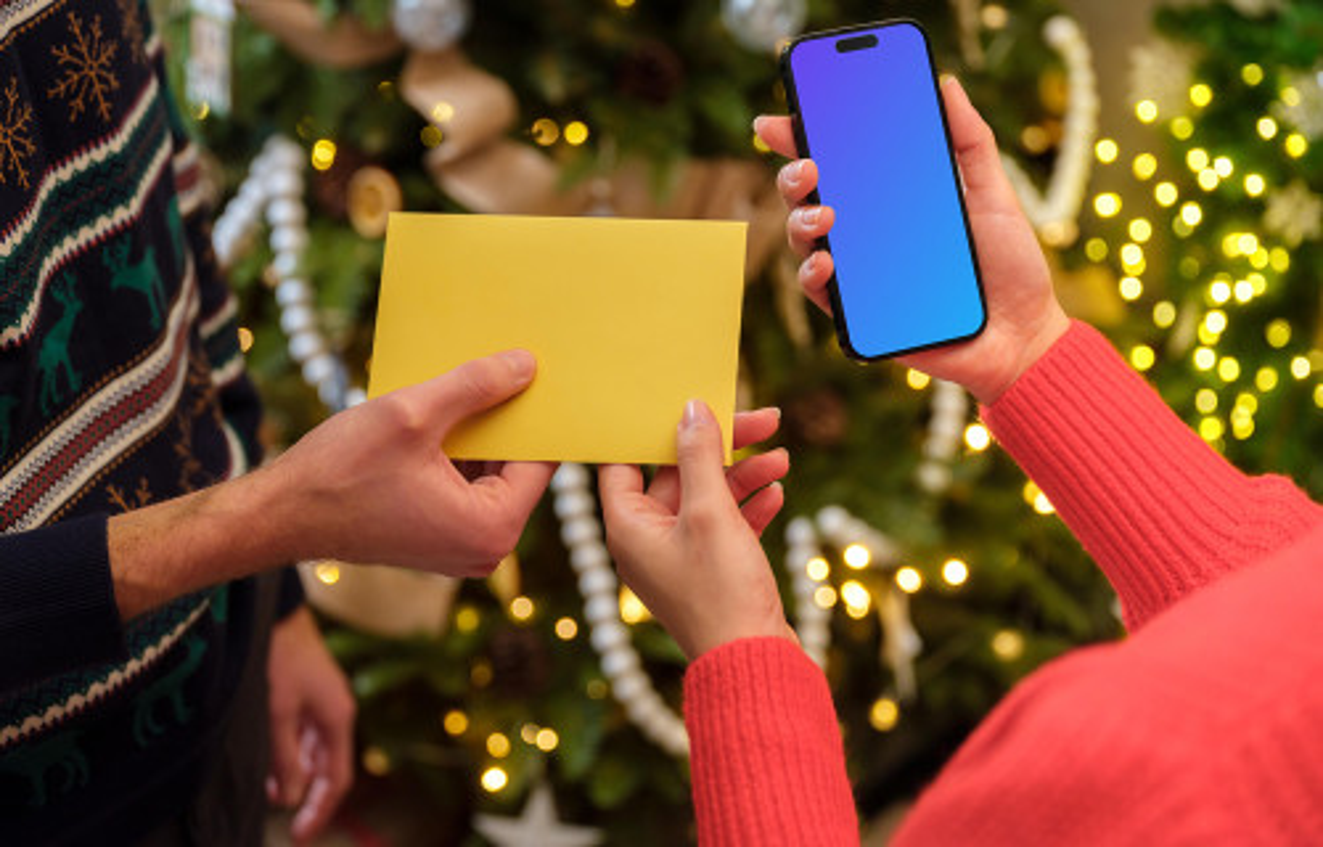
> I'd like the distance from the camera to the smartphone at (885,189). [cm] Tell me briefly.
The camera is separated from the smartphone at (885,189) by 72.1 centimetres.
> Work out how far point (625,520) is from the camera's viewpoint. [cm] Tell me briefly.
Point (625,520) has a depth from the camera of 65.5 centimetres.
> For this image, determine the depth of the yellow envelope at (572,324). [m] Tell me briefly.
Seen from the camera, the yellow envelope at (572,324) lies at a depth of 0.661 metres.
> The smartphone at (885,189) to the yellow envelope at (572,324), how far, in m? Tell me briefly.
The distance separating the smartphone at (885,189) and the yellow envelope at (572,324) is roughly 0.167 metres.
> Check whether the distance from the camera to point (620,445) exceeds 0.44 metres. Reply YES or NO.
YES
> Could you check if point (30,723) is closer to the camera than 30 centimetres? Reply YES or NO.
NO
